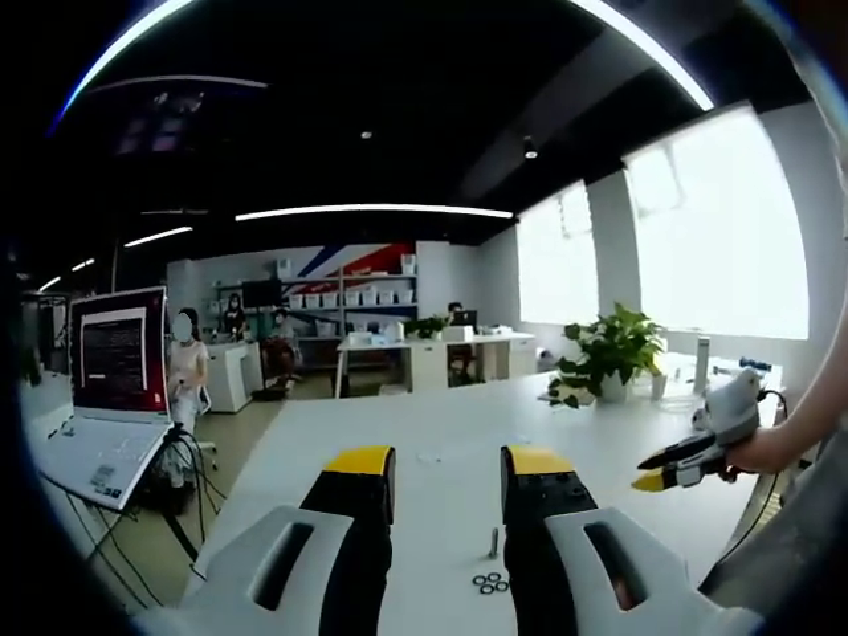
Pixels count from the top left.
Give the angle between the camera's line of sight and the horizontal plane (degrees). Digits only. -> 1
